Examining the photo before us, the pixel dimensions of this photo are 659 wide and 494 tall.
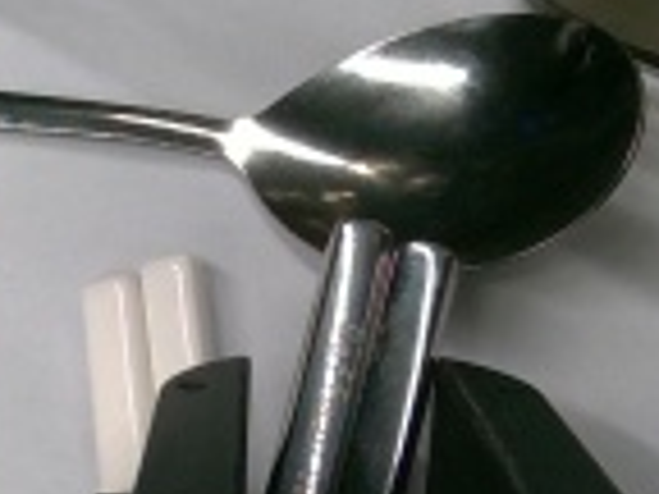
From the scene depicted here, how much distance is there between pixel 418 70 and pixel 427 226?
2.7 cm

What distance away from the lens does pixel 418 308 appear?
9.1 cm

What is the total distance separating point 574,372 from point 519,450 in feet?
0.145

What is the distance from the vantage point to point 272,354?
0.122 m

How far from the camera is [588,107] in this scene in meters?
0.116

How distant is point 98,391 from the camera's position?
0.122 meters

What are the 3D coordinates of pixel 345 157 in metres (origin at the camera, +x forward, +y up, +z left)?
(0.123, 0.010, -0.002)

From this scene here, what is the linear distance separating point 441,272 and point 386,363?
0.42 inches

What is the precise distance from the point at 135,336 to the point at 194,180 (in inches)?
0.95

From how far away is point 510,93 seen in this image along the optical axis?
4.67 inches

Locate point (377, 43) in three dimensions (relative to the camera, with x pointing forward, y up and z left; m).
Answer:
(0.133, 0.026, -0.006)

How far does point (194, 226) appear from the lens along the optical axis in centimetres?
13.3

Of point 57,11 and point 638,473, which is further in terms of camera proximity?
point 57,11

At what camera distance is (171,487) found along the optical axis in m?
0.072

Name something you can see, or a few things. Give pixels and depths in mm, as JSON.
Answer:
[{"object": "spoon", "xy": [450, 125], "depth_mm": 119}]

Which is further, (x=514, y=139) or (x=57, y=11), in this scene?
(x=57, y=11)

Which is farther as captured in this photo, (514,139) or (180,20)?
(180,20)

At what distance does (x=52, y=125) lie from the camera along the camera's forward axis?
0.143 meters
